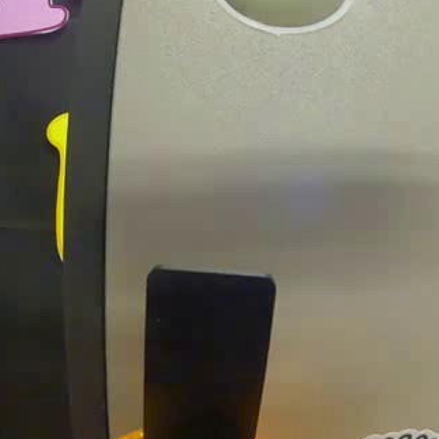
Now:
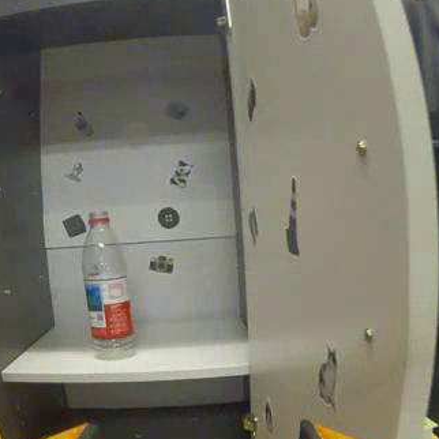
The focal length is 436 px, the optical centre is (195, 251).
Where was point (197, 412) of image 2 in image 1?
out of view
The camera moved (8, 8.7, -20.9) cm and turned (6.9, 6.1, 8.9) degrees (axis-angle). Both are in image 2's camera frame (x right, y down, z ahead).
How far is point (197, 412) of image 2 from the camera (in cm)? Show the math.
In image 1: out of view, so can't triangulate
Depth by eye ≈ 76.5 cm
